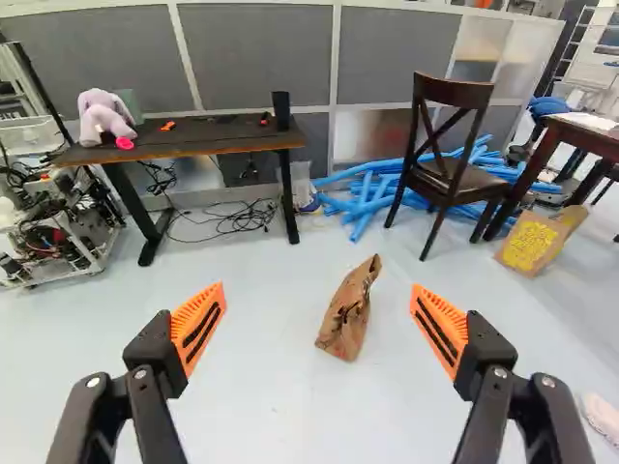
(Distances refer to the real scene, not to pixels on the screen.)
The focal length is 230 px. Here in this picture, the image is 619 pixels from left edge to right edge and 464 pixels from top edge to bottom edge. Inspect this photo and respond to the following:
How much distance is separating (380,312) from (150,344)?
44.87 inches

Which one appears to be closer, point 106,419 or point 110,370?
point 106,419

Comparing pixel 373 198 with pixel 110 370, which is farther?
pixel 373 198

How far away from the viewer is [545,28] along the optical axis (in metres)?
1.528

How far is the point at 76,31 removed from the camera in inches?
42.56

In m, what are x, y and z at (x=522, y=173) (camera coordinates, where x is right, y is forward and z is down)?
(1.151, 1.281, -0.381)

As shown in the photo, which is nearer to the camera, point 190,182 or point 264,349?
point 264,349

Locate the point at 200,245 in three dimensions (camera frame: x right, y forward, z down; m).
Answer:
(-0.757, 1.488, 0.025)

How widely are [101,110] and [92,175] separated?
1.688 feet

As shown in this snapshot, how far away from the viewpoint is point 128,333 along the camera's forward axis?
1.028 meters

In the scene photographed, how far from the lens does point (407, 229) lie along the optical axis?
163.8 centimetres

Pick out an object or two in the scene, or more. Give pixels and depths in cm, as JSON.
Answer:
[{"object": "brown box", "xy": [570, 220], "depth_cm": 123.8}, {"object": "yellow panel", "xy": [530, 246], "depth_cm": 127.2}]

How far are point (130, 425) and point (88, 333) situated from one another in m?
0.506

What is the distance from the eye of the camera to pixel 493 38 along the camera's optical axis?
4.977 ft

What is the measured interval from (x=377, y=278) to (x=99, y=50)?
76.70 inches

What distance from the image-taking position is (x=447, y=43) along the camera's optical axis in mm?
1472

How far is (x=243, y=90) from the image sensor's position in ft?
4.751

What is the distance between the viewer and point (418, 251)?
4.834 ft
